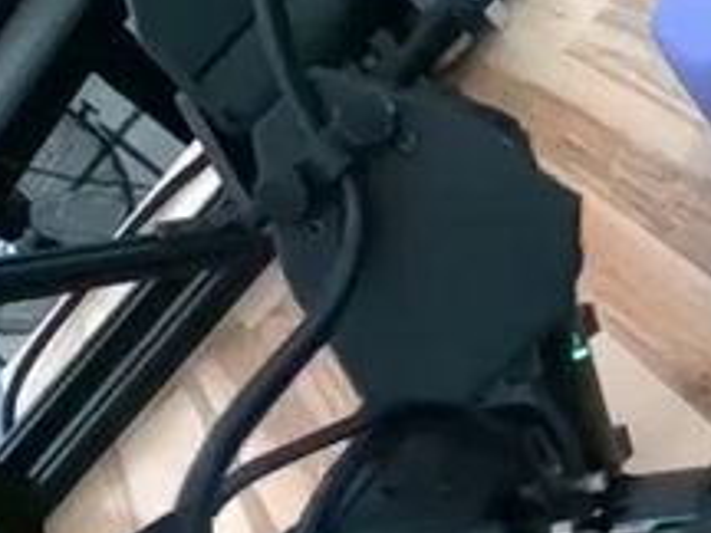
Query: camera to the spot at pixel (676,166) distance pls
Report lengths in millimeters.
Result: roughly 475 mm
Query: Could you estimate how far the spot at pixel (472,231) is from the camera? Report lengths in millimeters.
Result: roughly 230 mm
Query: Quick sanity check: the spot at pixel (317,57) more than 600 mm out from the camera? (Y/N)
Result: N
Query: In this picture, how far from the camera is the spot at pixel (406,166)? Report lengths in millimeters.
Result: roughly 233 mm
